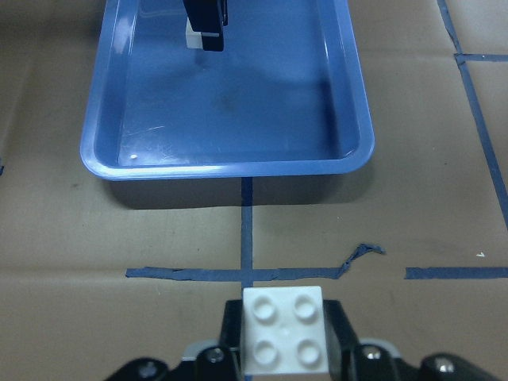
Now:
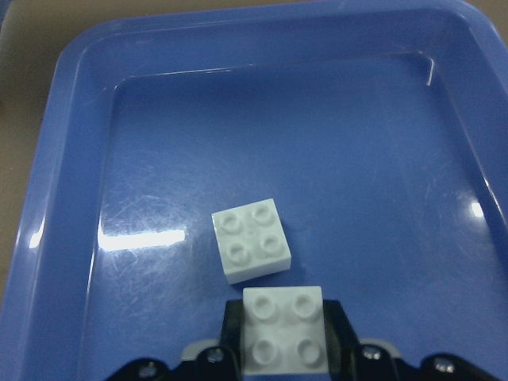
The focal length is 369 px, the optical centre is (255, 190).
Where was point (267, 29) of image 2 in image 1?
out of view
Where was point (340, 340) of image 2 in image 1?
on the gripper
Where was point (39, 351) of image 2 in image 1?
[113, 65]
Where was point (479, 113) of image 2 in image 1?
out of view
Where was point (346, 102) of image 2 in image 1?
out of view
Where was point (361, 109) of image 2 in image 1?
out of view
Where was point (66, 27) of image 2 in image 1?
out of view
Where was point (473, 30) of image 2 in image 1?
out of view
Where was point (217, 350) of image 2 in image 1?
on the gripper
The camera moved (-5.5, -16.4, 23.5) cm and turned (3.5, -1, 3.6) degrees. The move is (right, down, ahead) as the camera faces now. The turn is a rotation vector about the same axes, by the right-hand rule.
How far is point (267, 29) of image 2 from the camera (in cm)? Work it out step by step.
Match in image 1: out of view, so can't triangulate
Depth by eye ≈ 23.8 cm
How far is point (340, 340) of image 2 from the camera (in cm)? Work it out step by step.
Match in image 1: it moves with the camera, so can't triangulate
Depth by eye ≈ 12.5 cm
